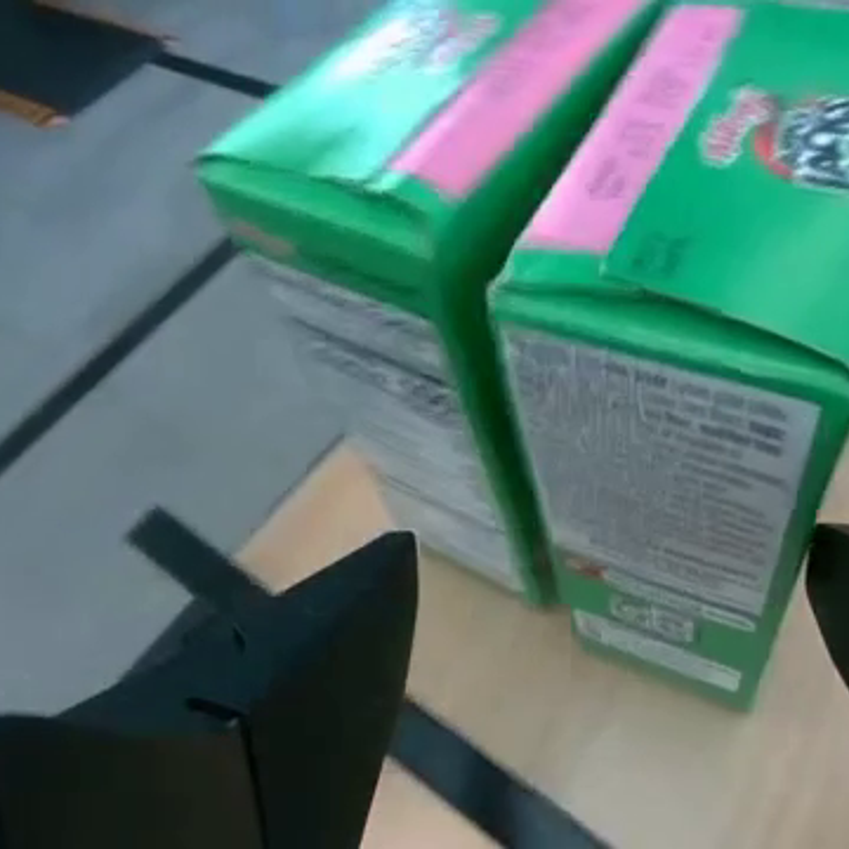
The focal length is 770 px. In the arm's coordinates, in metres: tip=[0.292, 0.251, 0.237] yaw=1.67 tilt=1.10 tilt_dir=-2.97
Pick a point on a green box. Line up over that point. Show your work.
Green box: pixel (692, 293)
Spot straight below the gripper: (610, 565)
Error right in the image ≈ 0.012 m
Error up in the image ≈ 0.003 m
Image right, in the arm's axes = (cos(yaw), sin(yaw)) = (cos(1.67), sin(1.67)) = (-0.099, 0.995)
Image up, in the arm's axes = (-sin(yaw), cos(yaw)) = (-0.995, -0.099)
Move = error right × image right + error up × image up = 0.012 × (-0.099, 0.995) + 0.003 × (-0.995, -0.099) = (-0.004, 0.012) m
Target = tip + move = (0.292, 0.251) + (-0.004, 0.012) = (0.288, 0.263) m
Length of the move = √((-0.004)² + 0.012²) = 0.013 m
Already lined up (within 0.02 m)? 0.013 < 0.02, so yes
